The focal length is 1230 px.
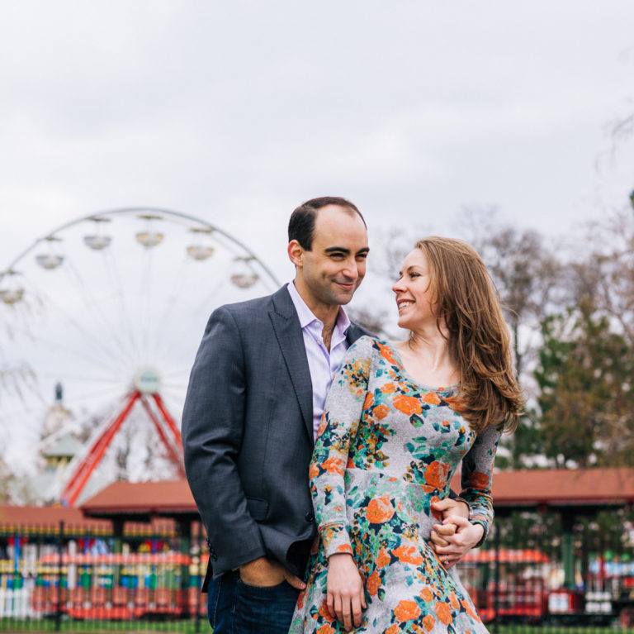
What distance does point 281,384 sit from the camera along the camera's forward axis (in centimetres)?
399

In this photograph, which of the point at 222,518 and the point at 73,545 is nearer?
the point at 222,518

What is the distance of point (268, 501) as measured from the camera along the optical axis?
384 centimetres

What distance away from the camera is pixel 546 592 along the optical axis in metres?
21.1

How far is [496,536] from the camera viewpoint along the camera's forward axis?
1609 centimetres

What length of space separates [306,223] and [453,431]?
0.86 m

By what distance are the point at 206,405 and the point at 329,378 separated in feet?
1.48

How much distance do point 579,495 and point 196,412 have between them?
19289 millimetres

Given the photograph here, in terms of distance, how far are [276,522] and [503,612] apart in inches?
666

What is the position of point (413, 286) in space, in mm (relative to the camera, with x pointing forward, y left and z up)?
(4012, -314, 100)

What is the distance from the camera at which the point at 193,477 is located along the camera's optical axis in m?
3.85

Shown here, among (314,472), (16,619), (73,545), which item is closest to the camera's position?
(314,472)

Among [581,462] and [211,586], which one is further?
[581,462]

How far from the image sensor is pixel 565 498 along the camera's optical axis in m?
22.4

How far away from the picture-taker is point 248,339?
160 inches

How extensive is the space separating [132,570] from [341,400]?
21.3m

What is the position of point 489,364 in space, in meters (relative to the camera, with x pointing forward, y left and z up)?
(4.01, -0.56, -0.15)

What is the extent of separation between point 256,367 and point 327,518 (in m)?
0.61

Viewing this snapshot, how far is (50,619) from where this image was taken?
2358 cm

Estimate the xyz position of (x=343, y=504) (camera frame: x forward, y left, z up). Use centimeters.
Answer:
(368, -8, -56)

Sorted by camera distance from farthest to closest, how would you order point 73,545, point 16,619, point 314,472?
point 73,545, point 16,619, point 314,472

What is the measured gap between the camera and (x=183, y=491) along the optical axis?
26.1 metres

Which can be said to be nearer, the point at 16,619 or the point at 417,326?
the point at 417,326
